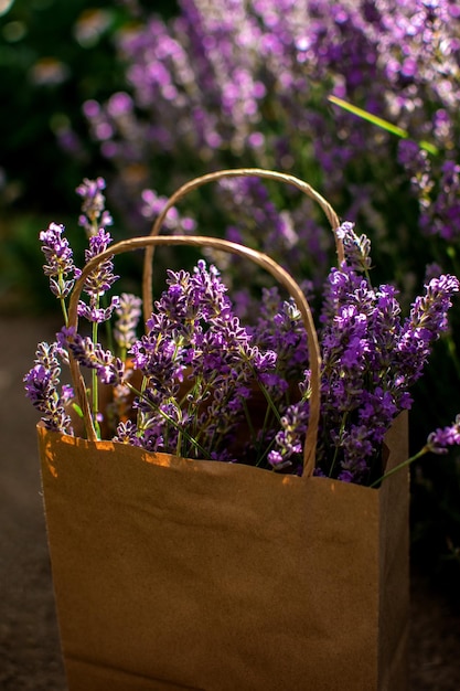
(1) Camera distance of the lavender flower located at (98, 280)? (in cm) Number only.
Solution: 83.8
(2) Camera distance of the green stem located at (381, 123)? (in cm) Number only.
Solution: 100.2
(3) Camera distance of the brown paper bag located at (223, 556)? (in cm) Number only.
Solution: 82.2
